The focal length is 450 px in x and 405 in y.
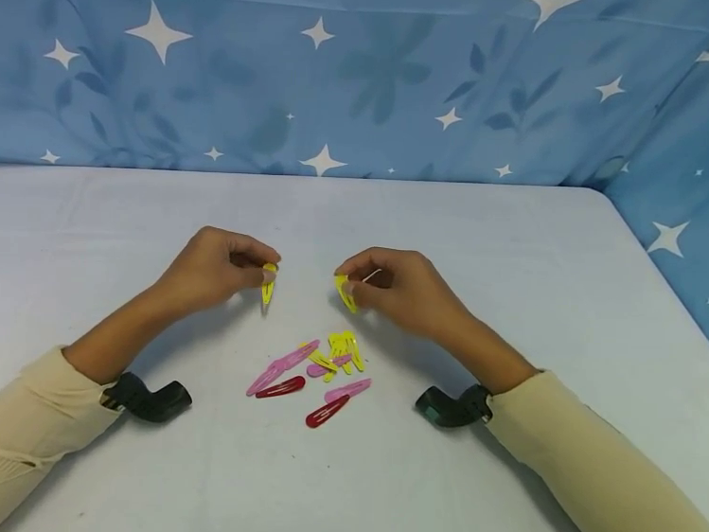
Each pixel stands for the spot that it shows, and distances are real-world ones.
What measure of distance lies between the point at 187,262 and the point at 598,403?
1.328 ft

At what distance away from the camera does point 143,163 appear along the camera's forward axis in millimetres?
557

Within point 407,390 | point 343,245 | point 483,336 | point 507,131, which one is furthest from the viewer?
point 507,131

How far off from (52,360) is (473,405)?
33.4 centimetres

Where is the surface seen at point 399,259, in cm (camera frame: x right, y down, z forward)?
(3.9, -0.6, 40.8)

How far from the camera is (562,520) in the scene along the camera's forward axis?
0.38 m

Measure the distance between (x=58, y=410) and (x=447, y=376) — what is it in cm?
33.6

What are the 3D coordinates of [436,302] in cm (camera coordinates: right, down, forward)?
(6.7, 3.5, 38.6)

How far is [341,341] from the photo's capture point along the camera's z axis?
1.458 ft

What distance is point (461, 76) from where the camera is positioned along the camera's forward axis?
1.684ft

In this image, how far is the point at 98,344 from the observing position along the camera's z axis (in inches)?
12.18

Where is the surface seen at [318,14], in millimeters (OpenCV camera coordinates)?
(-34, -260, 419)

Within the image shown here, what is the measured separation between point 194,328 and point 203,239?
0.382ft

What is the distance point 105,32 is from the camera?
422mm

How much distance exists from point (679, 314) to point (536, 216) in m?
0.20

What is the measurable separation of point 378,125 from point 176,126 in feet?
0.80

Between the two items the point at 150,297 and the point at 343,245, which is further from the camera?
the point at 343,245

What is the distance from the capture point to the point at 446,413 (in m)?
0.39

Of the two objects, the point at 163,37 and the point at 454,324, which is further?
the point at 163,37

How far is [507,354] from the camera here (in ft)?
1.24

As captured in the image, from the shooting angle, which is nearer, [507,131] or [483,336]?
[483,336]

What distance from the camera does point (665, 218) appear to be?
61.0 centimetres

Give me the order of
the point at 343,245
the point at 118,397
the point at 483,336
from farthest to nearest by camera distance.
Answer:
the point at 343,245 → the point at 483,336 → the point at 118,397
